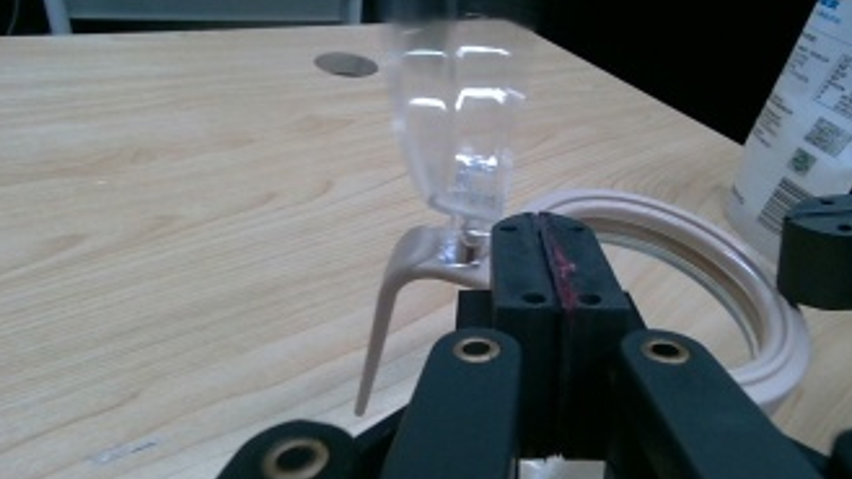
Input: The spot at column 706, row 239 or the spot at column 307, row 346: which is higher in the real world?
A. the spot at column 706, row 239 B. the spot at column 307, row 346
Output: A
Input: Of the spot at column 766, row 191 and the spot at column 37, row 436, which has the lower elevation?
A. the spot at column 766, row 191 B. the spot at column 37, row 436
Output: B
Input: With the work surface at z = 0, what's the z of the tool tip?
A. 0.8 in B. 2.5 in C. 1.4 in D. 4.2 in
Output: D
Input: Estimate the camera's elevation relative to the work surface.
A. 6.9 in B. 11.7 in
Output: A
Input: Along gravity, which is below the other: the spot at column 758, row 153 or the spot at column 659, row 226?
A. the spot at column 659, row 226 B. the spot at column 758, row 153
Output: B
